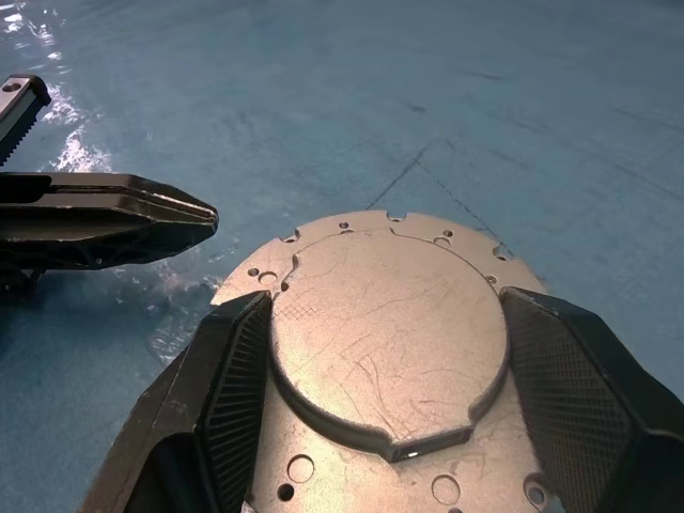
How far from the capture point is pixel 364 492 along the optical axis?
0.08 meters

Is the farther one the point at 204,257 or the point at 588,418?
the point at 204,257

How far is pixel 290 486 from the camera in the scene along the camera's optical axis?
8.2 centimetres

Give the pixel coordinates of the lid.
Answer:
[385,341]

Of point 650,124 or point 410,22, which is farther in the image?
point 410,22

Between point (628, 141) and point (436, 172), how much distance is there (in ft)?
0.34

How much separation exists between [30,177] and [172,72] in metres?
0.21

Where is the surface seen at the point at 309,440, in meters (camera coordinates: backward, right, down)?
(-0.086, -0.006, 0.037)

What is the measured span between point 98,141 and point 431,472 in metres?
0.26

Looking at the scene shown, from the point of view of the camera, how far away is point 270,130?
0.813 feet

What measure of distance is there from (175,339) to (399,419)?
10.2cm

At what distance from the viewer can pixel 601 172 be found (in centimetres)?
20.4

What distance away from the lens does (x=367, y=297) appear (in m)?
0.10

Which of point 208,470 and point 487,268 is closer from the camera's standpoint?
point 208,470

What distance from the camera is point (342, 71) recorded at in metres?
0.29

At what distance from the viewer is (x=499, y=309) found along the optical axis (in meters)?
0.10

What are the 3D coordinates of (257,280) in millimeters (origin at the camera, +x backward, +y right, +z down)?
(-114, -22, 6)

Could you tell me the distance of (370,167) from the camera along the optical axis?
21.7cm
